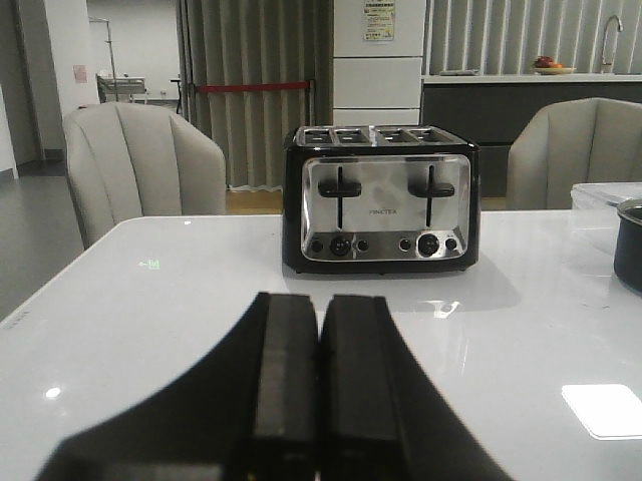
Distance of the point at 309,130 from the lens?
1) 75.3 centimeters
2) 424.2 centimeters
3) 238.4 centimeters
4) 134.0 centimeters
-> 1)
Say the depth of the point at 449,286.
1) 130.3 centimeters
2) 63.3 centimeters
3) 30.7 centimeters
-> 2)
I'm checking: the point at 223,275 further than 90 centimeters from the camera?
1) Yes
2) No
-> 2)
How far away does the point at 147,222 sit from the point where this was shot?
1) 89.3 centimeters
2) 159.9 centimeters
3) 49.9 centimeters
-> 1)
